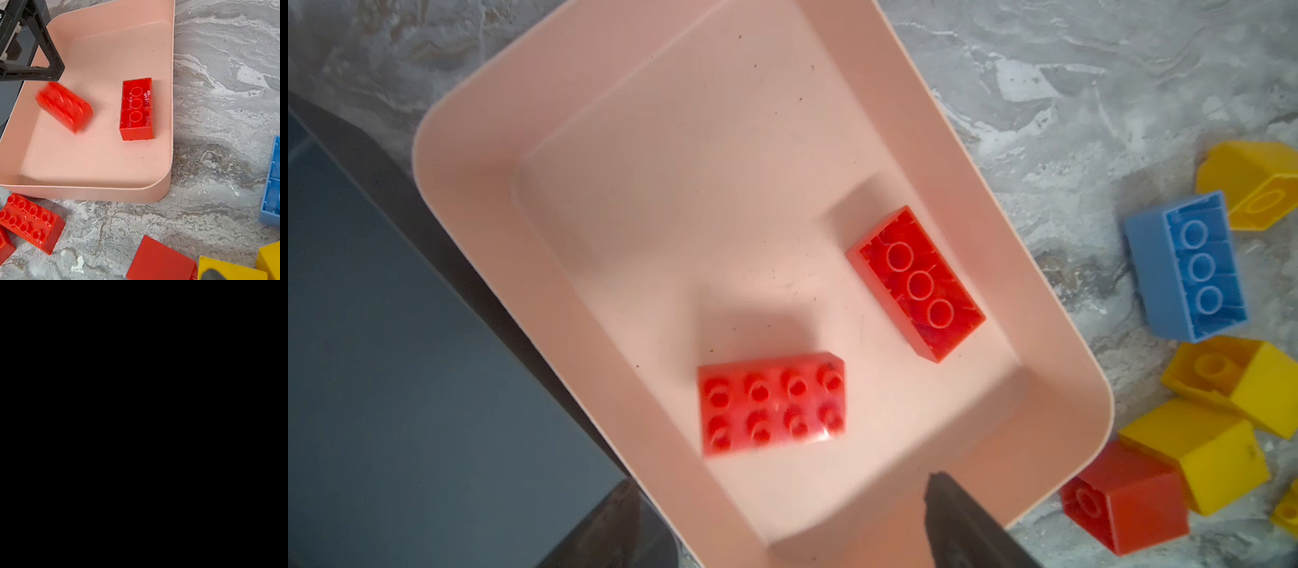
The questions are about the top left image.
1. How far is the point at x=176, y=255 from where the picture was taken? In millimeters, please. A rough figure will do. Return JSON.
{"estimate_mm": 215}
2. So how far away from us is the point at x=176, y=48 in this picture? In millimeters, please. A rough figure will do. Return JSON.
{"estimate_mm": 375}
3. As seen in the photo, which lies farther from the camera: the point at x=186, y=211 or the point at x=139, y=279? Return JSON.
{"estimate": "point at x=186, y=211"}
